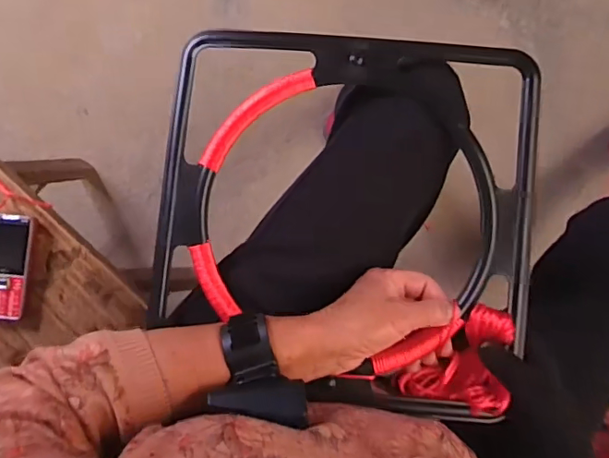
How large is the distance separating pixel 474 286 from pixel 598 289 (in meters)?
0.395

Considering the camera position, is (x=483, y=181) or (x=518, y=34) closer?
(x=483, y=181)

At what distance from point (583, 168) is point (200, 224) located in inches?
29.04

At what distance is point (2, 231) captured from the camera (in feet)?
2.060

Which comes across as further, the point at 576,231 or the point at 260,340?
the point at 576,231

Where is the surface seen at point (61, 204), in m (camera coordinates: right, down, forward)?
(-0.433, -0.044, 0.928)

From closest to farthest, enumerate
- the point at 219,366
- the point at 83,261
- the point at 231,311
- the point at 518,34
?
the point at 219,366, the point at 231,311, the point at 83,261, the point at 518,34

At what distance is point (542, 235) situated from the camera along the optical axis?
39.78 inches

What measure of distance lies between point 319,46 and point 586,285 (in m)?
0.541

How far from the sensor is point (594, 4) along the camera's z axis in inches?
38.88

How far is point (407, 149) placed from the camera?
47.6 cm

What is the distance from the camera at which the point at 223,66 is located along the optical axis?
946 mm

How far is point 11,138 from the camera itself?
913mm

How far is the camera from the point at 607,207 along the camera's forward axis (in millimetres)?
736

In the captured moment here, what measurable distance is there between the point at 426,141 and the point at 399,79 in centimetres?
6.1

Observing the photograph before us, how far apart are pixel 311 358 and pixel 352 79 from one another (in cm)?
25.5

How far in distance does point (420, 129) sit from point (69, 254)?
1.482 feet

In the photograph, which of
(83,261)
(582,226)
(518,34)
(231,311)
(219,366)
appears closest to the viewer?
(219,366)

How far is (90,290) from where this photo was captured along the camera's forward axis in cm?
64.4

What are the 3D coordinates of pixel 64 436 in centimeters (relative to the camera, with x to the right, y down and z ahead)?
(-15.1, 13.0, 32.7)

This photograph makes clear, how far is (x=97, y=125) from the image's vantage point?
964 mm

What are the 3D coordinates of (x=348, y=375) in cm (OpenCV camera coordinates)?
(3.7, 12.4, 44.2)
